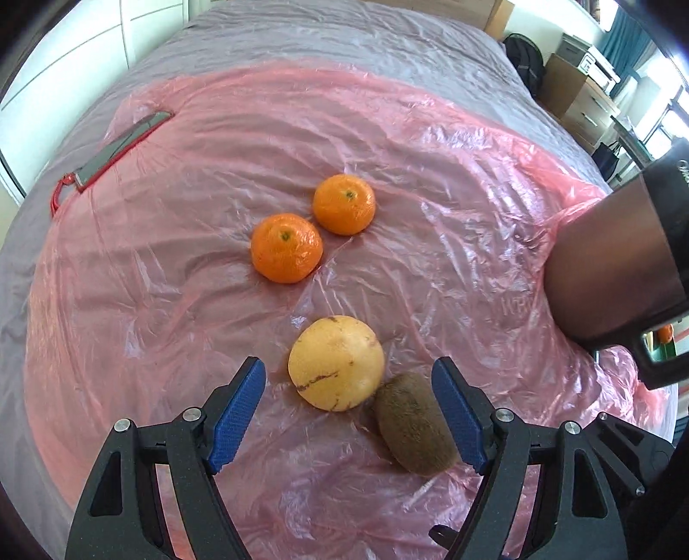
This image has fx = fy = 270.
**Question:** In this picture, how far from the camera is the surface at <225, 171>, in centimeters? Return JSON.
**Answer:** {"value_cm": 18.1}

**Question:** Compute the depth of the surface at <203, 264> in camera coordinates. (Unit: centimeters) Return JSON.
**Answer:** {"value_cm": 15.8}

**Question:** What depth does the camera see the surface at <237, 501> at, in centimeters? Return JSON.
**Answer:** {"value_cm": 10.1}

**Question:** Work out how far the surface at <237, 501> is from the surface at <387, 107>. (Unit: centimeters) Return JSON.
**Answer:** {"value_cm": 37.8}

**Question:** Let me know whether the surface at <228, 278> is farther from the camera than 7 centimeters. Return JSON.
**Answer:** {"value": true}

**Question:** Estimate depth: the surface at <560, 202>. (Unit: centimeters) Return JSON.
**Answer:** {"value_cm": 24.5}

